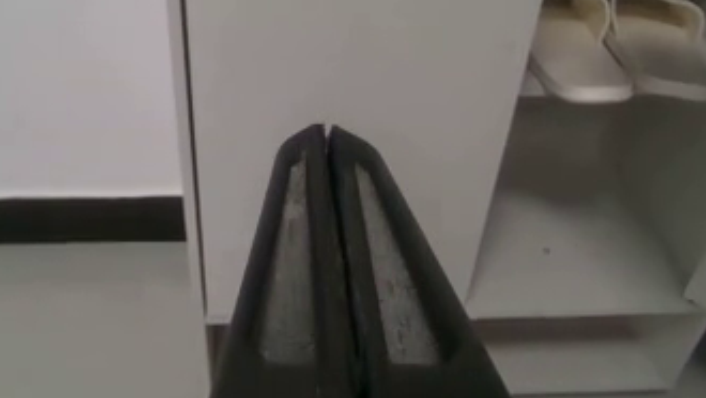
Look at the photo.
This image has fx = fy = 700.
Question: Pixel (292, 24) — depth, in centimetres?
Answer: 44.1 centimetres

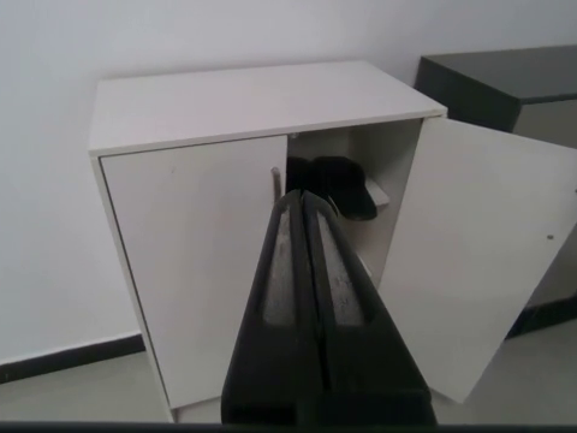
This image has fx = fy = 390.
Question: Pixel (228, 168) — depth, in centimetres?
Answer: 49.6 centimetres

